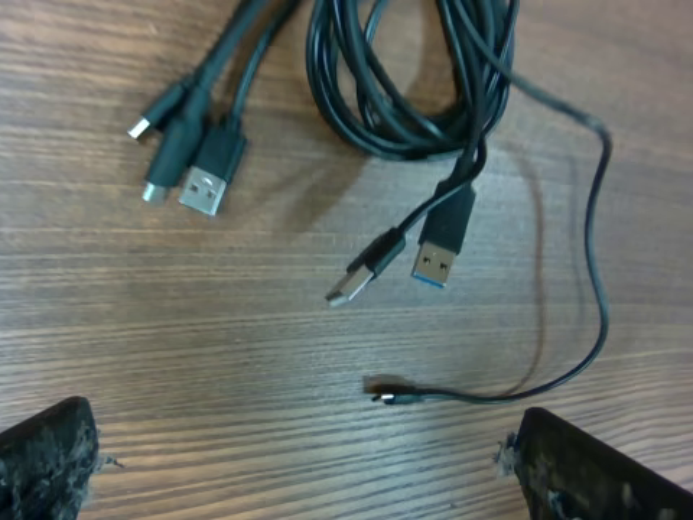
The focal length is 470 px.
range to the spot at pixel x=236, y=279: 7.0 inches
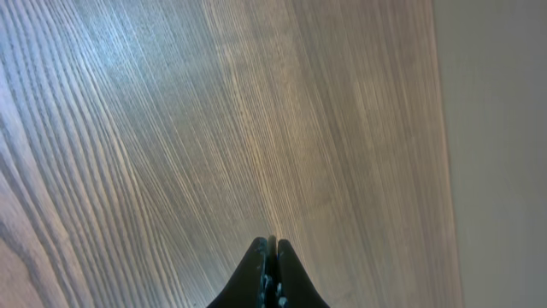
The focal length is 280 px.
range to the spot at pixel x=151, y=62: 10.7 inches
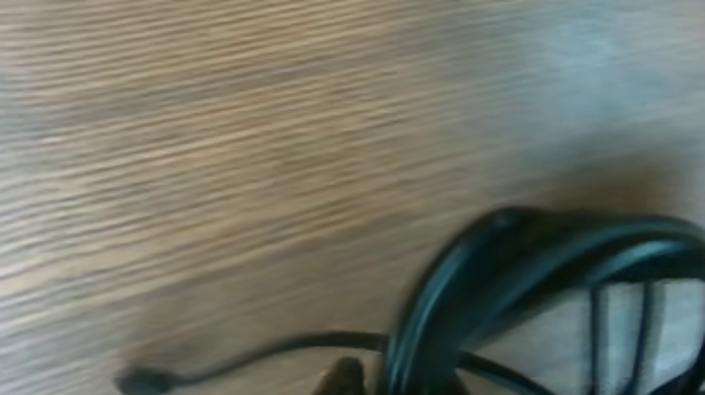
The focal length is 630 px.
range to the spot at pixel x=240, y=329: 8.1 inches
